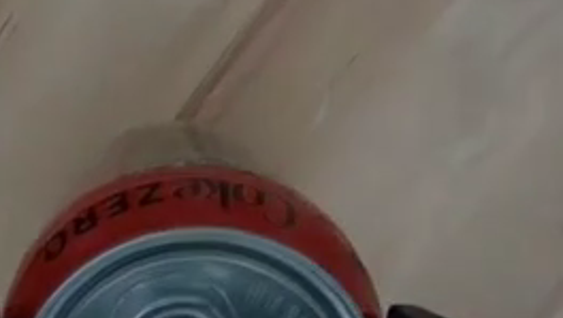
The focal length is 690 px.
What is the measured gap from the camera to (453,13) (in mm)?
226

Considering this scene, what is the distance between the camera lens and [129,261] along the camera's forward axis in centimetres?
9.4

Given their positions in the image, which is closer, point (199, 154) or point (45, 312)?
point (45, 312)

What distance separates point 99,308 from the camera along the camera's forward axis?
0.094 meters

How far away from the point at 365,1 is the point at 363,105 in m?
0.031

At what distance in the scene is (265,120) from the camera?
220 millimetres

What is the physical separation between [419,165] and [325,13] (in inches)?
2.21

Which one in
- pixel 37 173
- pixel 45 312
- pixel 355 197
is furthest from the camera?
pixel 355 197

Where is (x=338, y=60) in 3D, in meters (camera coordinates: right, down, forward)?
(0.016, -0.029, 0.221)

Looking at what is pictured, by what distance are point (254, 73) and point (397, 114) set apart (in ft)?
0.153

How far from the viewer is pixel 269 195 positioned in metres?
0.110

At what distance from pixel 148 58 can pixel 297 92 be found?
0.155 ft

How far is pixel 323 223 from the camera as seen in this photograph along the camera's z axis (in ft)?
0.364

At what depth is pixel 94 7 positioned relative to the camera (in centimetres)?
20.5

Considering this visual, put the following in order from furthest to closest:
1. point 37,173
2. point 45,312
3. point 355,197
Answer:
point 355,197 > point 37,173 > point 45,312

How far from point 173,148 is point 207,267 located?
0.122 metres

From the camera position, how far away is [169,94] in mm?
213

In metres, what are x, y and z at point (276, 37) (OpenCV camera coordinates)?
(-0.003, -0.036, 0.217)

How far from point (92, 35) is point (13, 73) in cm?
2.7

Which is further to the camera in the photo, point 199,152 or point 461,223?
point 461,223

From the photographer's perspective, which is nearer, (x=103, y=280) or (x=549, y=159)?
(x=103, y=280)

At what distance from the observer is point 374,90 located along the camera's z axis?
0.225 meters

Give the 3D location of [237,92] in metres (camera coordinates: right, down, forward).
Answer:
(-0.014, -0.020, 0.217)
